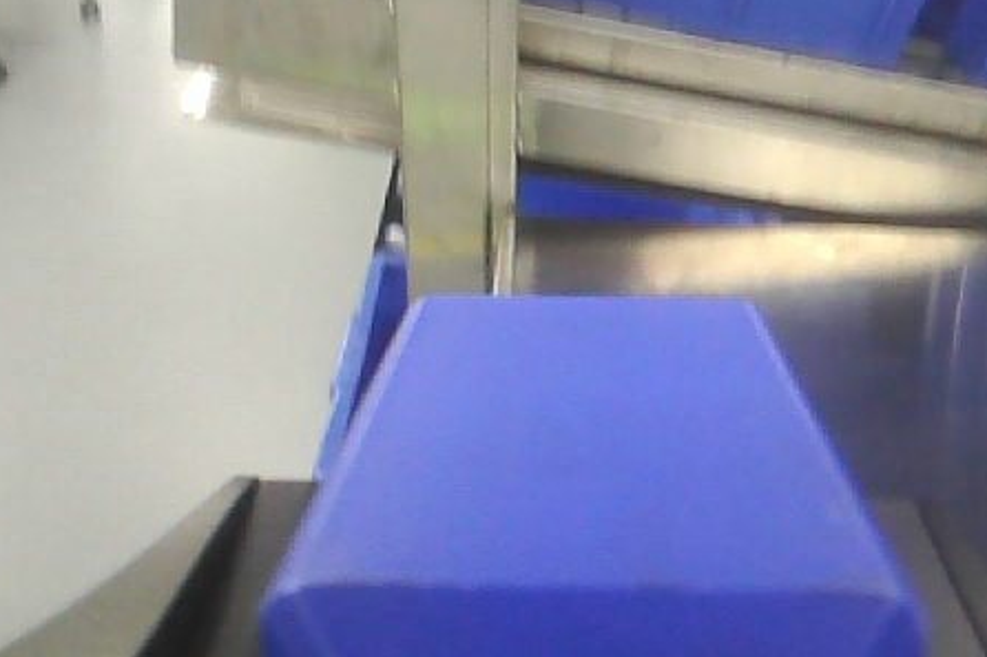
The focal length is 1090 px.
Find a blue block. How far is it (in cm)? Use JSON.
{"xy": [589, 613], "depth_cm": 7.1}
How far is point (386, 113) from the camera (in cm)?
63.1
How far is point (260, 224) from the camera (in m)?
2.00
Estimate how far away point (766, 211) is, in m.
0.64
